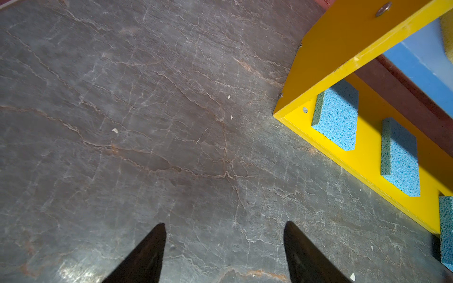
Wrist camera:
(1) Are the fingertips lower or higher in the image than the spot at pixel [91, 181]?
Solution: lower
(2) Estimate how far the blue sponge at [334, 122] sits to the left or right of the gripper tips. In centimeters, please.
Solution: 17.5 right
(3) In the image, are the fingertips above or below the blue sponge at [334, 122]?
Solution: below
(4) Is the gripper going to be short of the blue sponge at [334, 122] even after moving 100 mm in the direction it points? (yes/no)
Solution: yes
